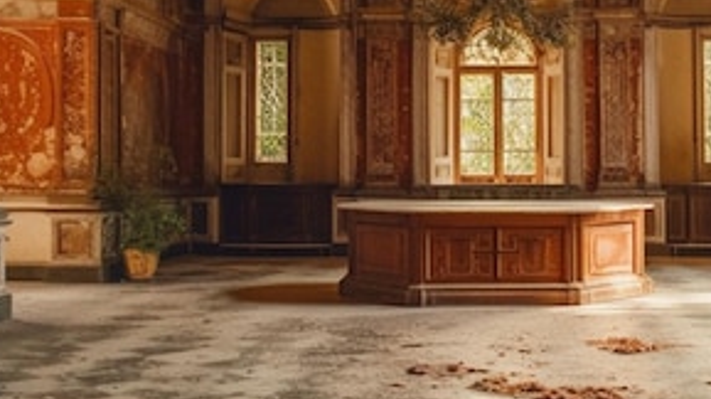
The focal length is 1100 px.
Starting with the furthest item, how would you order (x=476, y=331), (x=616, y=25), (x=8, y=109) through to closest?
1. (x=616, y=25)
2. (x=8, y=109)
3. (x=476, y=331)

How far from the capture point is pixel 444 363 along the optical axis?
7.76 meters

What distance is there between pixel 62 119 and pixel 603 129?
8.14 meters

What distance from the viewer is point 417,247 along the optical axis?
10971 millimetres

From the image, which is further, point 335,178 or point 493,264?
point 335,178

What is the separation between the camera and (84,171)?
13513 mm

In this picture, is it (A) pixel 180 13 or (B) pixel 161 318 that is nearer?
(B) pixel 161 318

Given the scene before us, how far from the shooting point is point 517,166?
62.3 feet

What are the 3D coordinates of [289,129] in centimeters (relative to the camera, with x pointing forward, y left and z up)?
(1890, 110, 120)

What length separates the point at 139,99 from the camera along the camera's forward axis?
15.5 meters

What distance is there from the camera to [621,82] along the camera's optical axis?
17.0m

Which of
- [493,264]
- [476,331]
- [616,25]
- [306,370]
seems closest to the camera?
[306,370]

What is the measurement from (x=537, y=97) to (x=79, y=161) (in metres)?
8.53

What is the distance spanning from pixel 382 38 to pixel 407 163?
2.04 meters

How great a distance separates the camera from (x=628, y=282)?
37.4 ft

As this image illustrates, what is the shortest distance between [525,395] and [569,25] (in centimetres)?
711

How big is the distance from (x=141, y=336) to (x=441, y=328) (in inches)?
96.2

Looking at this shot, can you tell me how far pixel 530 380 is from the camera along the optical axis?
703 centimetres

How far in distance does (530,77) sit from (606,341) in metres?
11.1

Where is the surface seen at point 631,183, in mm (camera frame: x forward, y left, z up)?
(16962, -4323, 237)

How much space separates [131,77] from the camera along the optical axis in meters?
15.2

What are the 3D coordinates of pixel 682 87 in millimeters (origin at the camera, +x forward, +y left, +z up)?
(18401, -5631, 1914)

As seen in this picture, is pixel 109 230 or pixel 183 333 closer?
pixel 183 333
